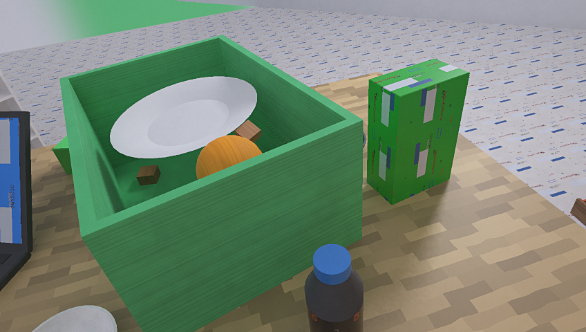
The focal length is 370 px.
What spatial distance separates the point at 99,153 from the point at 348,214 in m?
0.363

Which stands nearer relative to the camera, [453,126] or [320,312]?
[320,312]

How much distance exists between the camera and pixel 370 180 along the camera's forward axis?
532 millimetres

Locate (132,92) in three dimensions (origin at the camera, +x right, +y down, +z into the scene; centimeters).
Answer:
(-25.9, -11.9, 59.5)

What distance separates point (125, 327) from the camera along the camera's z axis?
39.7 cm

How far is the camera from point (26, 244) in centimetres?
48.7

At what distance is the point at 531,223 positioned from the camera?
452 millimetres

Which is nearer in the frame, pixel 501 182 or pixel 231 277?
pixel 231 277

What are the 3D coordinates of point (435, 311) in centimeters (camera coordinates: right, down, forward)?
(14.5, 14.8, 37.4)

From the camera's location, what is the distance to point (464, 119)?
81.85 inches

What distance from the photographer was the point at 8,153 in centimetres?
48.6

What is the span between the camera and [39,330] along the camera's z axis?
37.7 centimetres

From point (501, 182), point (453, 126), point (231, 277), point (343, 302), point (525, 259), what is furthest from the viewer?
point (501, 182)

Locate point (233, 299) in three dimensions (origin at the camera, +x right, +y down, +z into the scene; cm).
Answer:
(-6.3, 14.1, 39.2)

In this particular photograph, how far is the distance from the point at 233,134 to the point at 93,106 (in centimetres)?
23.2

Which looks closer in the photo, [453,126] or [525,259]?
[525,259]

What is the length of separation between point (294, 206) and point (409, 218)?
7.39 inches

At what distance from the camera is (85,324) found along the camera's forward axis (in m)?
0.393

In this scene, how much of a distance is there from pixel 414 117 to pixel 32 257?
0.527 m

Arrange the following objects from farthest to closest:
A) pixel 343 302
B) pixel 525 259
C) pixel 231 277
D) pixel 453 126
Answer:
pixel 453 126 > pixel 525 259 > pixel 231 277 > pixel 343 302

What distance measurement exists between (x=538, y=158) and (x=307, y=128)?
5.659ft

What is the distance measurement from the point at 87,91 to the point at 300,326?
18.19 inches

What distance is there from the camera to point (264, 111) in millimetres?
563
